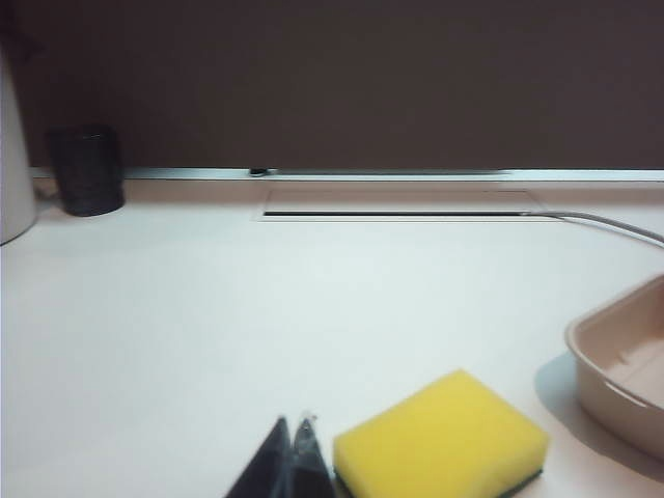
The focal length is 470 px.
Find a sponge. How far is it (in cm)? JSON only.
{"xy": [442, 436], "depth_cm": 25.4}
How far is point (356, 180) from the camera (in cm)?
71.2
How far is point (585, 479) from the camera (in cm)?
27.0
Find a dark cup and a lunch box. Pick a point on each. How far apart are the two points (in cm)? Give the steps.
Dark cup: pixel (88, 169), depth ≈ 55.4 cm
Lunch box: pixel (623, 363), depth ≈ 35.7 cm
Offset in the image plane ≈ 53.8 cm
Depth offset = 55.4 − 35.7 = 19.7 cm
Distance = √(offset in the image plane² + depth offset²) = √(53.8² + 19.7²) = 57.3 cm
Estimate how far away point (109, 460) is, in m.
0.27
